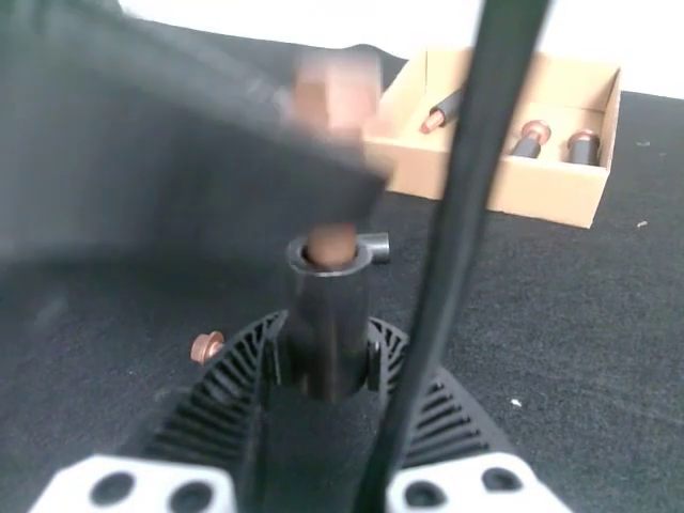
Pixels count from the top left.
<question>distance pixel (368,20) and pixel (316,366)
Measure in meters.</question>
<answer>0.439</answer>
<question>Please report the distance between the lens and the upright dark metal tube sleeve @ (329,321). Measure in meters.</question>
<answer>0.102</answer>
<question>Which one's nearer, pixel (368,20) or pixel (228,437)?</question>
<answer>pixel (228,437)</answer>
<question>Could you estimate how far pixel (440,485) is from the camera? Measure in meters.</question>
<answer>0.077</answer>
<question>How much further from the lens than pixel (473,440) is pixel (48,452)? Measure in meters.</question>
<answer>0.127</answer>
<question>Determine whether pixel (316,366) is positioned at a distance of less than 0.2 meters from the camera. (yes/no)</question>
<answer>yes</answer>
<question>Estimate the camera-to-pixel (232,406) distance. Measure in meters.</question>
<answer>0.093</answer>
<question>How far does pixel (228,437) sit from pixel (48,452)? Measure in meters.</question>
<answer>0.174</answer>
